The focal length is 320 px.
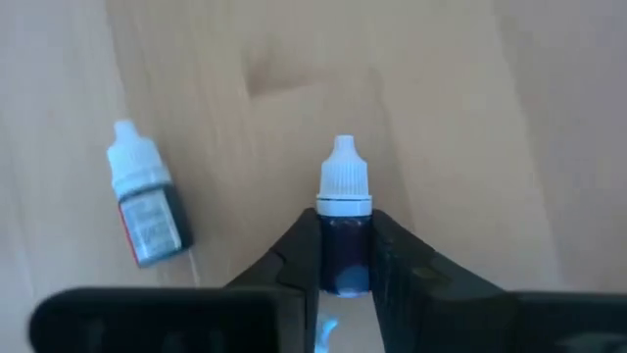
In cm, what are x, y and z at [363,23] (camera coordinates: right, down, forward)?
(1.9, -5.6, 11.5)

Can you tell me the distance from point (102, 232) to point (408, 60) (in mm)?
129

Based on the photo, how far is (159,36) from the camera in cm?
11.7

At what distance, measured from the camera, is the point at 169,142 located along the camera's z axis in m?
0.116

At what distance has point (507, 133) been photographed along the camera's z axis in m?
0.112

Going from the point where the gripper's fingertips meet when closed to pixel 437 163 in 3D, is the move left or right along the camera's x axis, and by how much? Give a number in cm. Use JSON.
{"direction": "right", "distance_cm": 3.4}

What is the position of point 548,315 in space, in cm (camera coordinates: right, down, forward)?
(2.6, 1.5, 3.4)

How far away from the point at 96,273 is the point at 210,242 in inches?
1.73

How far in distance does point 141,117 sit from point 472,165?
12.2 cm

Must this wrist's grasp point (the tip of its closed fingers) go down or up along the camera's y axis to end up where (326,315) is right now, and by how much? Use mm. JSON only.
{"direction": "down", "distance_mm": 31}

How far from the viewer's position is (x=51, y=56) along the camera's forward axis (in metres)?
0.118

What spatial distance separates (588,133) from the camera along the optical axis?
0.366ft

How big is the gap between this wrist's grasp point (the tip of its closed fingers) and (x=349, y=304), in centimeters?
2.8

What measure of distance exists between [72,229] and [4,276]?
3.1 cm

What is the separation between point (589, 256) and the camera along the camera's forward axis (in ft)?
0.361

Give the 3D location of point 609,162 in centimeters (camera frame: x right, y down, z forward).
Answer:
(10.6, -0.5, 11.1)

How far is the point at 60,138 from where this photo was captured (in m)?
0.117

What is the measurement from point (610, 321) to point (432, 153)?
0.274 feet

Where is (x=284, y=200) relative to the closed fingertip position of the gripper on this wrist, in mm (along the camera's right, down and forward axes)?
(-21, -10, 5)

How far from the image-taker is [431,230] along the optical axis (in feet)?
0.367

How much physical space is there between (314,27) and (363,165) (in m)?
0.056

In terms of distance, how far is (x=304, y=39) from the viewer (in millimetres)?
116
